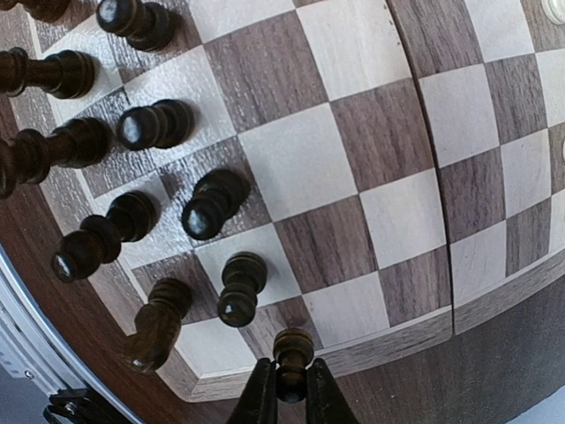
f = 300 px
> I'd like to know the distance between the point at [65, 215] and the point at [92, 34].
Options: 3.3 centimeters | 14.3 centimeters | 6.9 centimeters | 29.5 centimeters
6.9 centimeters
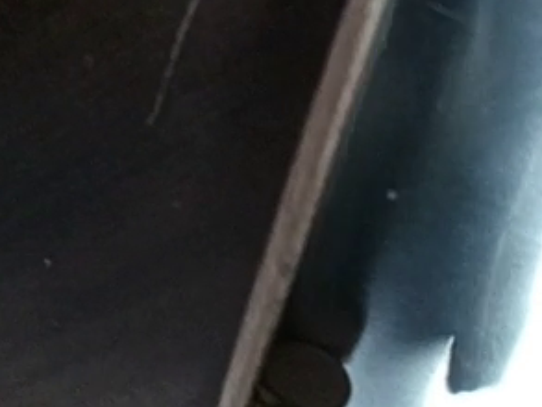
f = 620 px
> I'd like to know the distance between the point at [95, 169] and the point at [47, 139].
1.0 centimeters
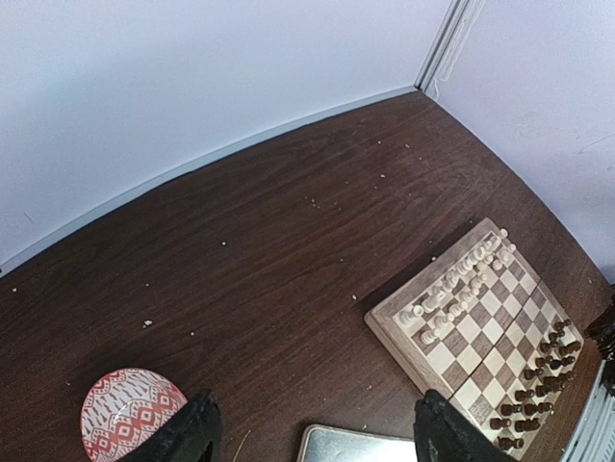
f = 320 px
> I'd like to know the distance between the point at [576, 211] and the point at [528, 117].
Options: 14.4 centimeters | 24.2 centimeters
24.2 centimeters
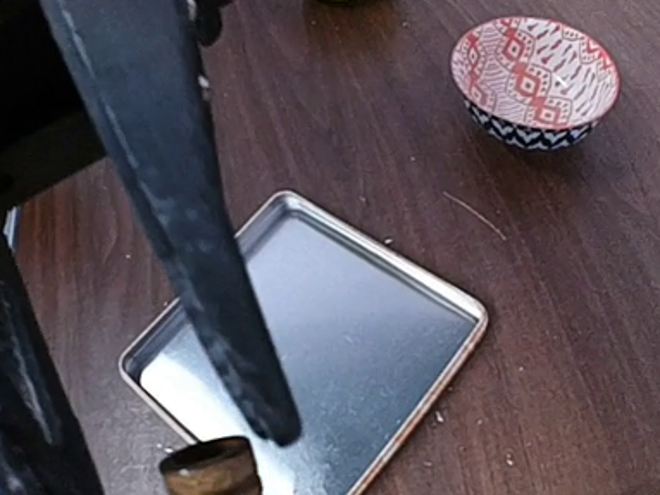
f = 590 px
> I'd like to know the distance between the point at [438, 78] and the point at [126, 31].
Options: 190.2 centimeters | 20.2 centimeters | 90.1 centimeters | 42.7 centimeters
42.7 centimeters
